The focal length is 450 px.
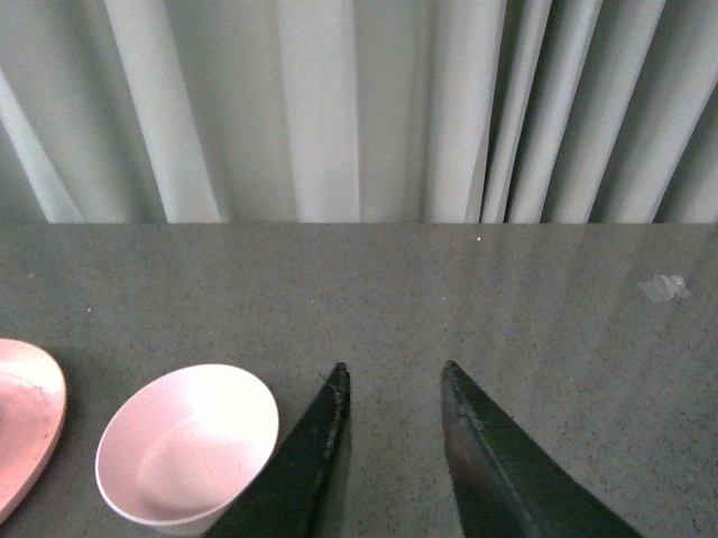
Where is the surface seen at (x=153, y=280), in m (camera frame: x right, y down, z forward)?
(-0.238, 0.007, 0.513)

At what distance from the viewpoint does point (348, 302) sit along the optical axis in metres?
0.480

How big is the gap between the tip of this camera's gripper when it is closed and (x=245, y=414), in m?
0.275

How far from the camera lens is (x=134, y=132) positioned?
576mm

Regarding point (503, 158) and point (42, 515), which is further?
point (503, 158)

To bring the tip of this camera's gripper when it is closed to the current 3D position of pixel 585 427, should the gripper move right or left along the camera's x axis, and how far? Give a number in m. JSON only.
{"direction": "right", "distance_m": 0.171}

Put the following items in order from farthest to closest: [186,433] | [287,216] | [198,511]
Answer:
[287,216] → [186,433] → [198,511]

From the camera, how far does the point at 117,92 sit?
0.545m

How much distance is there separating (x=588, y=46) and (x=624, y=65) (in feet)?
0.173

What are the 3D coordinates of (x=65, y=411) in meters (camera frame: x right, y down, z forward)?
(-0.226, 0.106, 0.341)

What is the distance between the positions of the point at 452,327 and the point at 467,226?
211 millimetres

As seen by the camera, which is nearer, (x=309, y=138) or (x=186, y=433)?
(x=186, y=433)

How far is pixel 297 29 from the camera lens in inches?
18.74

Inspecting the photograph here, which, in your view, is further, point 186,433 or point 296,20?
point 296,20

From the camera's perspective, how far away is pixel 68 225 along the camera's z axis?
61.7 cm

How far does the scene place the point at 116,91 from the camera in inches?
21.50

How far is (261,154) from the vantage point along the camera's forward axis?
1.927 ft

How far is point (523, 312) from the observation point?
46.6 centimetres

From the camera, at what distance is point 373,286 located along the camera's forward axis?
50.3cm

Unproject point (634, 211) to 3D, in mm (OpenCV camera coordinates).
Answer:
(368, -85, 594)

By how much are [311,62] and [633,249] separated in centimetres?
45.6

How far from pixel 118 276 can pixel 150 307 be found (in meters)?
0.082

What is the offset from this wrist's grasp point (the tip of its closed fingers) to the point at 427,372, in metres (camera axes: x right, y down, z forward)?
(0.053, 0.065, 0.298)

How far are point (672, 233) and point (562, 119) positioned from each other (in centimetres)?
24.4

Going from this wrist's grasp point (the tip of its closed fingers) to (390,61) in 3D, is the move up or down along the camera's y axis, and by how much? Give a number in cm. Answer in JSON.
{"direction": "up", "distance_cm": 26.1}

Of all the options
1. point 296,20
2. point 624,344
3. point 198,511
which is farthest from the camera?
point 296,20

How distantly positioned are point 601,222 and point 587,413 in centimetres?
35.7
